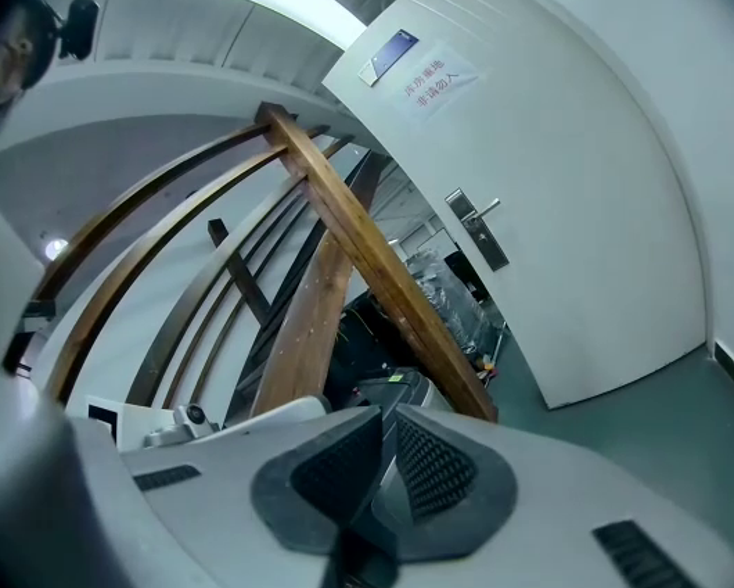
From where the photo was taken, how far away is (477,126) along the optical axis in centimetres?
57.3

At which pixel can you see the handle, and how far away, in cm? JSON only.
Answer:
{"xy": [490, 208], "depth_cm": 62.3}

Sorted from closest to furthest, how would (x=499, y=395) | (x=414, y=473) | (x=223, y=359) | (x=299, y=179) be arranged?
(x=414, y=473)
(x=299, y=179)
(x=499, y=395)
(x=223, y=359)

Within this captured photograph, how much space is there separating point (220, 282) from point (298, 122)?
1535mm

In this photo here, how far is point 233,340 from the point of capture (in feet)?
5.60

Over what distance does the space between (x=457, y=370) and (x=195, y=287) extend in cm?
107.5

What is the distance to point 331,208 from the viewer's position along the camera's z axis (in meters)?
0.98

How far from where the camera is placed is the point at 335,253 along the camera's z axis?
1003mm

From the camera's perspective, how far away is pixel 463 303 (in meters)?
1.56

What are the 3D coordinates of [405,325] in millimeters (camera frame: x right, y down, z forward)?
(185, 152, 998)

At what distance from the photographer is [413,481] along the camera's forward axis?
7.8 cm

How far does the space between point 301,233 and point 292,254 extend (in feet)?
1.28

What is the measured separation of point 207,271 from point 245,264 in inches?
65.99

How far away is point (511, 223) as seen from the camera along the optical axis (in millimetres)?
635

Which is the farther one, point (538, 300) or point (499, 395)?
point (499, 395)

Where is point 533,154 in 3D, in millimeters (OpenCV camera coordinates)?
(543, -480, 506)

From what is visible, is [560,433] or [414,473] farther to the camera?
[560,433]

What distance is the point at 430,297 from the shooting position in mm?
1432
